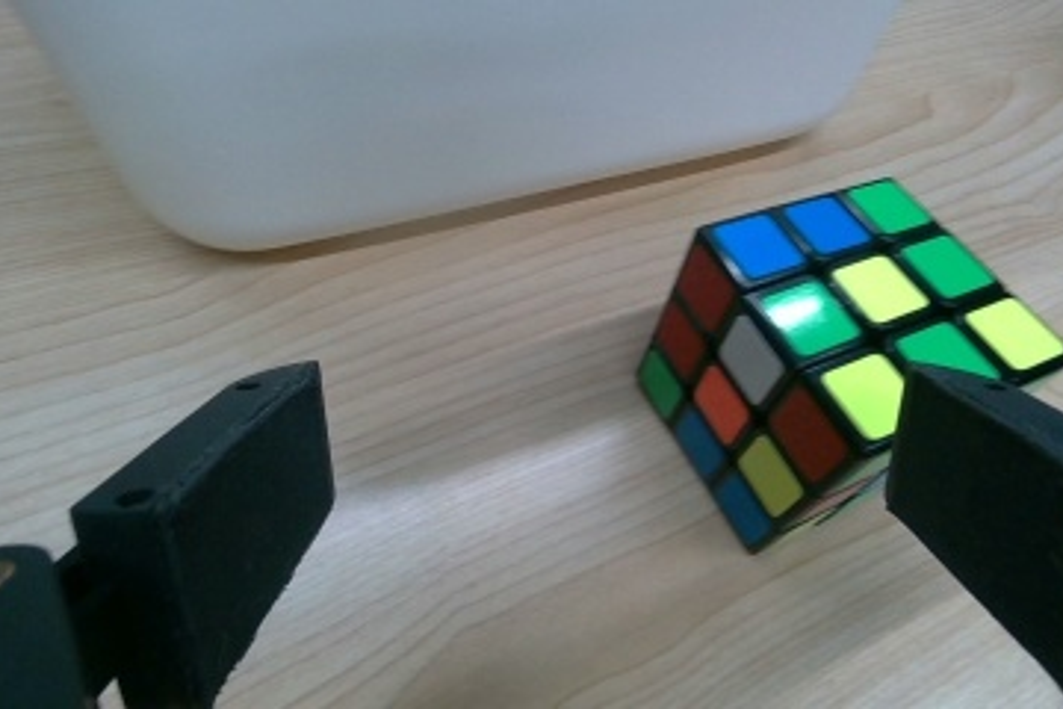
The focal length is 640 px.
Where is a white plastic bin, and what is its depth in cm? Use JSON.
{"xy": [305, 119], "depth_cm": 15.1}
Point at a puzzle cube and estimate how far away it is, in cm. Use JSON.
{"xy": [831, 288], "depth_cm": 12.7}
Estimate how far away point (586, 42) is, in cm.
16.3
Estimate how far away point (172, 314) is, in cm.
17.5
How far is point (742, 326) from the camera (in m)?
0.127
